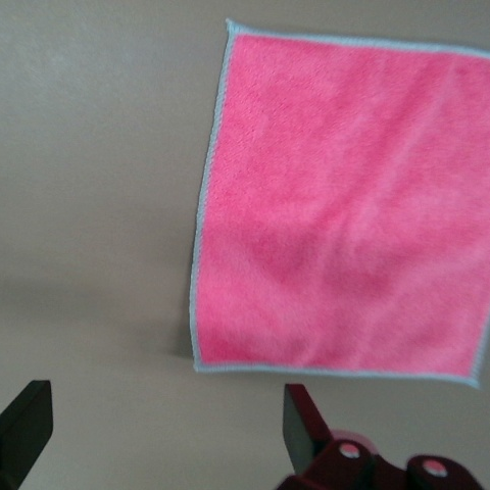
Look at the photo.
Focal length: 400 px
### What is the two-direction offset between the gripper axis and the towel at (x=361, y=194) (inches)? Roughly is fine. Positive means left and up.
-5, 3

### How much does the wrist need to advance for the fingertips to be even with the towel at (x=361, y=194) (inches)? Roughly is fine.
5

